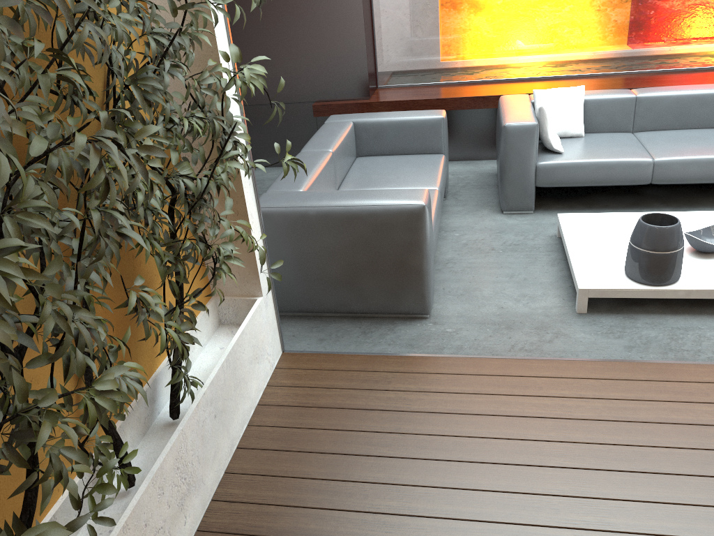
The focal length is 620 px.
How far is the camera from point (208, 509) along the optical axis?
7.42 ft

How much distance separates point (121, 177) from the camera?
153 centimetres

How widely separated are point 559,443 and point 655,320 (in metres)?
1.08

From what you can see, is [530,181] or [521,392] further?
[530,181]

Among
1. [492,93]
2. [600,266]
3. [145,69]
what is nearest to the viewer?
[145,69]

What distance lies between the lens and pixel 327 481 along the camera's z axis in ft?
7.64

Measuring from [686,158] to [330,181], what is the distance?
2351mm

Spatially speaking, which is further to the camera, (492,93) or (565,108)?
(492,93)

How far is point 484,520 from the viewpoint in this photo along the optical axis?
2106 mm

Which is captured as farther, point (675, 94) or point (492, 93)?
point (492, 93)

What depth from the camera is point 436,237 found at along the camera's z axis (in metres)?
3.52

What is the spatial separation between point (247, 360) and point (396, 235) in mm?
966

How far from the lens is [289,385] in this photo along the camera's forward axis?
287 centimetres

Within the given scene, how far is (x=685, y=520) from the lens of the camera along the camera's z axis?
6.68 feet

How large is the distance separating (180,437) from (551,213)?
321 centimetres

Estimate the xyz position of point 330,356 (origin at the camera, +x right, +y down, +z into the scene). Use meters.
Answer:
(-0.13, 0.44, 3.06)

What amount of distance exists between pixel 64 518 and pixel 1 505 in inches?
10.1

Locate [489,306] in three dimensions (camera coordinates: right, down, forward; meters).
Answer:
(0.72, 0.21, 3.36)

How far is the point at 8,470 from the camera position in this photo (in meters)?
1.23

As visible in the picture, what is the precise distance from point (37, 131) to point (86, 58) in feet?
1.68

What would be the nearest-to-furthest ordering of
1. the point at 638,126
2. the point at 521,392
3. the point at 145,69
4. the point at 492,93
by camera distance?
1. the point at 145,69
2. the point at 521,392
3. the point at 638,126
4. the point at 492,93

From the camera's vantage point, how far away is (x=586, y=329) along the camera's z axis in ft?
10.1

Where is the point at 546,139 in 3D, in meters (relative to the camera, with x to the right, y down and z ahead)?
(1.33, -0.90, 4.34)
